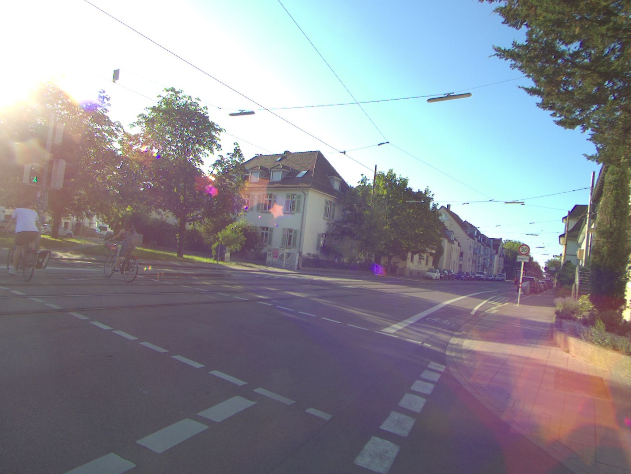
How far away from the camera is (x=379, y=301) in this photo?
48.3ft

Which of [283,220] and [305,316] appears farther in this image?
[283,220]

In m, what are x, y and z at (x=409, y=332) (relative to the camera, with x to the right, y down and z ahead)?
(2.18, 2.12, 9.00)

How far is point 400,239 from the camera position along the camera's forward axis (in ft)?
147

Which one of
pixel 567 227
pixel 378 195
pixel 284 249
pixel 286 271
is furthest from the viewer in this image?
pixel 567 227

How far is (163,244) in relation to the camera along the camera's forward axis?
145 feet

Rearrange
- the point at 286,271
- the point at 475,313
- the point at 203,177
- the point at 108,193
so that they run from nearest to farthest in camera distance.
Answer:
the point at 475,313 < the point at 108,193 < the point at 203,177 < the point at 286,271

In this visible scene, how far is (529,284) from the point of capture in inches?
1593

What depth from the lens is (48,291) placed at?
808 cm

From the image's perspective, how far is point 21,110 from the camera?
19765mm

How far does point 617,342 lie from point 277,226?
33288 millimetres

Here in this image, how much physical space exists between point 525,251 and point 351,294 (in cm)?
1130

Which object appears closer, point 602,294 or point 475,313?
point 602,294

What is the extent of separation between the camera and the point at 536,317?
15140 millimetres

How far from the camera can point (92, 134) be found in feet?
74.4

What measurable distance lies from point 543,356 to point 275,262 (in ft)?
89.3

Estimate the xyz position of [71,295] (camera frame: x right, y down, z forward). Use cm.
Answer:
(-507, 116, 796)

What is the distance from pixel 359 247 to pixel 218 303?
102 ft

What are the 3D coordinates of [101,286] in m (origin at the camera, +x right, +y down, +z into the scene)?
(-5.55, 1.24, 9.98)

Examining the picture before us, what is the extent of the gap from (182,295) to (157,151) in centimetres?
2124

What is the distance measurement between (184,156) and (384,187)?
28.1m

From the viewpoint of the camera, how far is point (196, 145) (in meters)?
26.8

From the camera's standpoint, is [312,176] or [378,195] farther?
[378,195]
